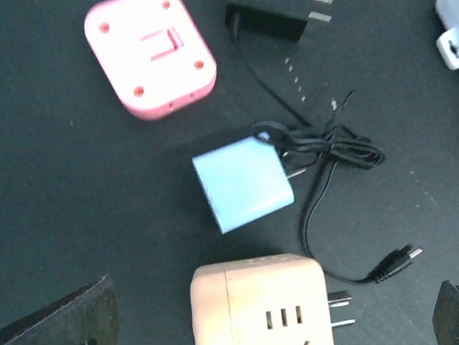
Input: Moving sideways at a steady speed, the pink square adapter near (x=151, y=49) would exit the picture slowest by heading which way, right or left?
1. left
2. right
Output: 2.
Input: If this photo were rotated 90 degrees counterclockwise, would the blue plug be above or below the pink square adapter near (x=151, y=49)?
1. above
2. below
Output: 1.
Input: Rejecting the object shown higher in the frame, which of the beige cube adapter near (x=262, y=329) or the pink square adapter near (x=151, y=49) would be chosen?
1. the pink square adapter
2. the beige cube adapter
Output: 2.
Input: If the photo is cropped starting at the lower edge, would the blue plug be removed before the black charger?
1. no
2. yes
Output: 2.
